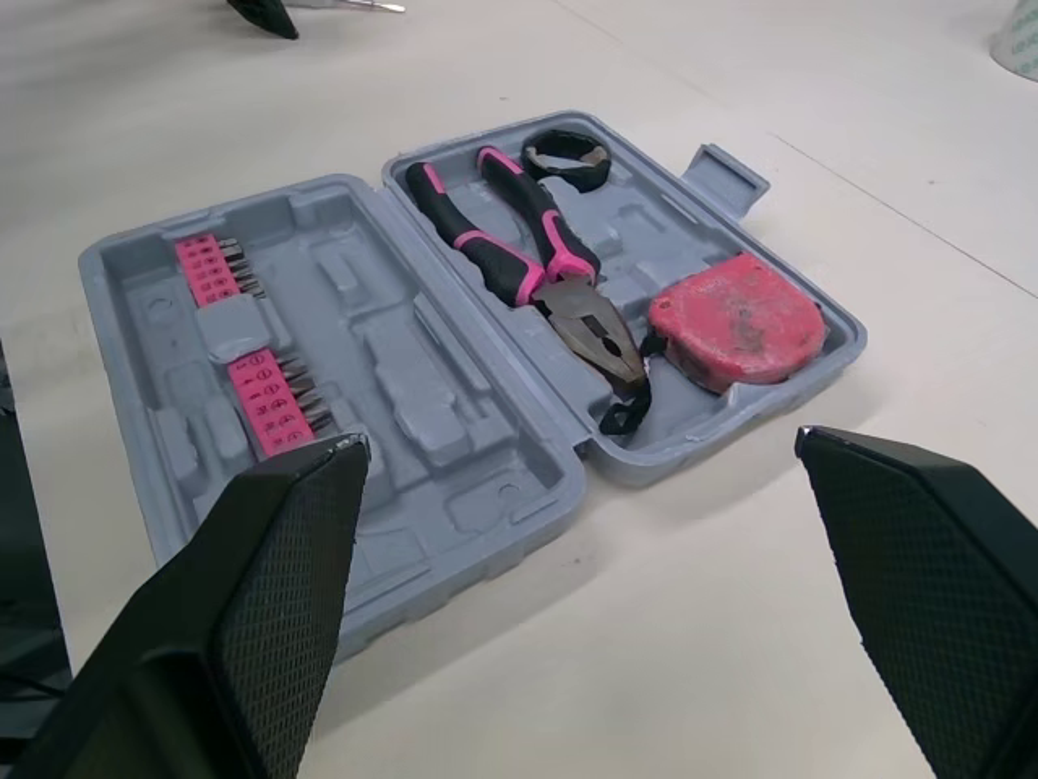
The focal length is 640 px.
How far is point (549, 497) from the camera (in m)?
0.187
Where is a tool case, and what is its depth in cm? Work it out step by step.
Location: (477, 413)
Endpoints: (131, 475), (803, 277)
Span in pixels = sqrt((803 - 131)^2 + (475 - 277)^2) = 701 px
Real span: about 24.6 cm
Depth = focal length * real span / span in pixels = 640 * 24.6 / 701 = 22.5 cm
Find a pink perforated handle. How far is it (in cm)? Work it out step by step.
Location: (279, 426)
Endpoints: (247, 413), (290, 392)
Span in pixels = sqrt((290 - 247)^2 + (413 - 392)^2) = 48 px
Real span: about 1.5 cm
Depth = focal length * real span / span in pixels = 640 * 1.5 / 48 = 20.0 cm
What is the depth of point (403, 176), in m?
0.299
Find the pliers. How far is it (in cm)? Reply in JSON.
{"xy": [557, 288], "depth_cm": 24.9}
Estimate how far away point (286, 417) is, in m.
0.205
